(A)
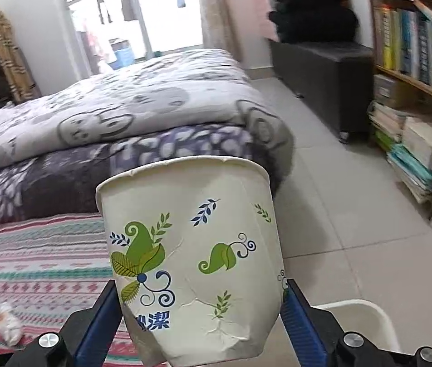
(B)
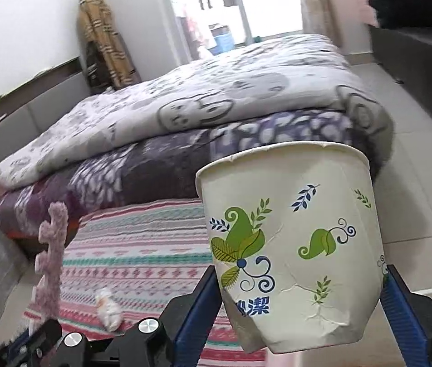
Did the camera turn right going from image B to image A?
yes
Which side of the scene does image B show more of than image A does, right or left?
left
